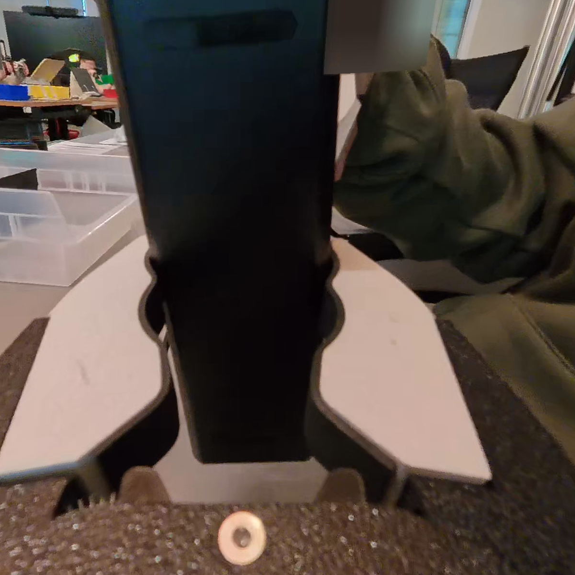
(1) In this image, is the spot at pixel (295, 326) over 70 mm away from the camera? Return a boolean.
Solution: true
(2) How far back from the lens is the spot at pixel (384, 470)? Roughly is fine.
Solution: 7 cm
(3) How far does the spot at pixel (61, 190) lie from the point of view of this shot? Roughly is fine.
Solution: 52 cm
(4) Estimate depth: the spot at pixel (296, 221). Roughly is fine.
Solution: 10 cm
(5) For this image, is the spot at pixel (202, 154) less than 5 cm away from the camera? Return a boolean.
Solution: false
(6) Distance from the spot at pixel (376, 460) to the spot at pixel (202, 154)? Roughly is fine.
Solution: 7 cm
